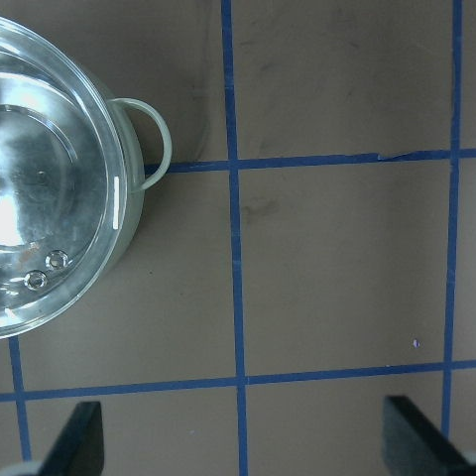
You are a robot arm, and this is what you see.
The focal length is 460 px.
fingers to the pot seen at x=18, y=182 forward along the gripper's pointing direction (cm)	24.1
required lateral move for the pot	left
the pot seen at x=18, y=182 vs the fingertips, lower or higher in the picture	higher
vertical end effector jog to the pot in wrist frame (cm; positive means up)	8.4
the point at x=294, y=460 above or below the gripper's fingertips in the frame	below
